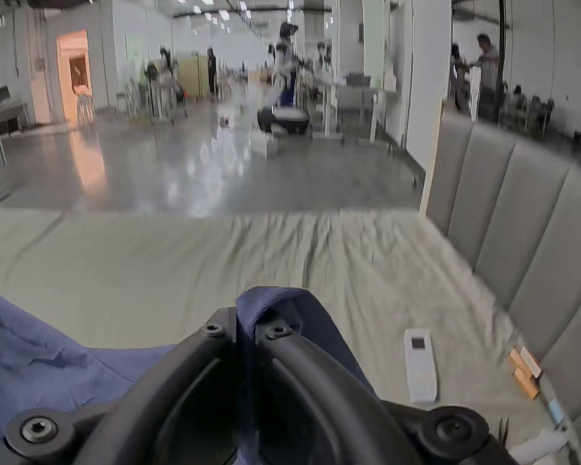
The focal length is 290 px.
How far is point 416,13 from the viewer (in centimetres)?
226.4

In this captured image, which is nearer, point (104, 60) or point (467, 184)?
point (467, 184)

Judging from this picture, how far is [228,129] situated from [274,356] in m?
4.492

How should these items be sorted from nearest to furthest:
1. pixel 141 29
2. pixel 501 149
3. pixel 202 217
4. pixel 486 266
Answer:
1. pixel 501 149
2. pixel 486 266
3. pixel 202 217
4. pixel 141 29

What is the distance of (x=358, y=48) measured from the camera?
4618mm

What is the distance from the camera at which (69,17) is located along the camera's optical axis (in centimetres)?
421.8

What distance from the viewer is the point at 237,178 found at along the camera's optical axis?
255.0 centimetres

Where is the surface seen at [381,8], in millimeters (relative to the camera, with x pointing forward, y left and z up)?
(2804, -1279, 2733)

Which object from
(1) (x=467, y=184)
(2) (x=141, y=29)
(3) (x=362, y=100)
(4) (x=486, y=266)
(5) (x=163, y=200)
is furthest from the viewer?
(2) (x=141, y=29)

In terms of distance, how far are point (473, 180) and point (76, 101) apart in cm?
802.2

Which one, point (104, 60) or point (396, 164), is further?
point (104, 60)

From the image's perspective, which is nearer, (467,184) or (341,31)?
(467,184)

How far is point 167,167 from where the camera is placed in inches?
109.11

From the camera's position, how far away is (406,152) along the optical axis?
10.742 feet

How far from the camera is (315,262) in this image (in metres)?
0.739

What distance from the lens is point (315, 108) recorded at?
4337mm

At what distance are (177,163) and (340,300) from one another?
2747 mm

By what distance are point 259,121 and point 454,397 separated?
12.352 ft

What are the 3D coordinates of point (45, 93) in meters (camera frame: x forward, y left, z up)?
(4.912, 6.210, 3.365)

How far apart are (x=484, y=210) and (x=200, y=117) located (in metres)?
5.334

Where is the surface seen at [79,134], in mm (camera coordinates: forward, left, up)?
(4136, 3878, 1713)

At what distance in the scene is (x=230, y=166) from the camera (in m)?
2.790

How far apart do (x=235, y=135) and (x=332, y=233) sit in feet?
11.247
